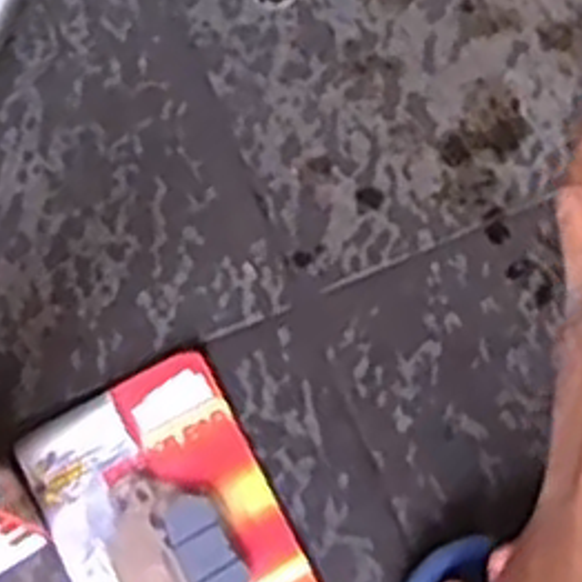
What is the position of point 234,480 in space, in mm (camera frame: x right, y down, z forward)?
(-31, 103, 740)

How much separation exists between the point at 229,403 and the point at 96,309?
3.77 inches

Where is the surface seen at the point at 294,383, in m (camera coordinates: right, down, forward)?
(0.002, 0.052, 0.757)

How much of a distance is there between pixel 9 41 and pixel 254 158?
17.6 cm

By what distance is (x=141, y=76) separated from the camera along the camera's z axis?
80.8 cm

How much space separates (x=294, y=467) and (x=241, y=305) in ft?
0.321

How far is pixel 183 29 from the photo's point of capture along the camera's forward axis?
81.7cm

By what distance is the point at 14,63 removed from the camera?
815 mm

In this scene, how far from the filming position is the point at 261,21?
817mm

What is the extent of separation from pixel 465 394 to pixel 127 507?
197mm

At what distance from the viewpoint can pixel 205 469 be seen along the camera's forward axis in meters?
0.740

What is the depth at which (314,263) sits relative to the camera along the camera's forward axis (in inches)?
30.56

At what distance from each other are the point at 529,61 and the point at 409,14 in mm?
82

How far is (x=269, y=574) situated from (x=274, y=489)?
44 mm

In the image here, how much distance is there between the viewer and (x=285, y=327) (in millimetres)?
766

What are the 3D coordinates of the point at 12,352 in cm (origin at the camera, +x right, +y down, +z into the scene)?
(-15.9, 3.4, 76.3)

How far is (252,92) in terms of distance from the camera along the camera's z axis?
0.806 meters

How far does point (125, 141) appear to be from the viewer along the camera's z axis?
0.796m
